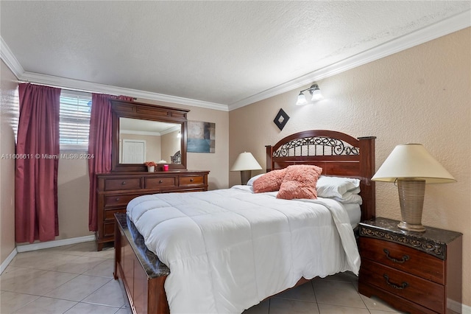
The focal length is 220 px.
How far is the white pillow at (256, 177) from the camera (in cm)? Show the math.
Edge pixels: (249, 186), (262, 173)
Real size ≈ 27.2 cm
Size in the image = √((262 − 249)² + (186 − 173)²) = 18 px
Distance = focal length × real size ÷ size in the image = 220 × 27.2 ÷ 18 = 332.4 cm
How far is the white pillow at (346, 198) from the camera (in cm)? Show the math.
Edge pixels: (331, 198), (362, 199)
Real size ≈ 31.2 cm
Size in the image = √((362 − 331)² + (199 − 198)²) = 31 px
Distance = focal length × real size ÷ size in the image = 220 × 31.2 ÷ 31 = 221.4 cm
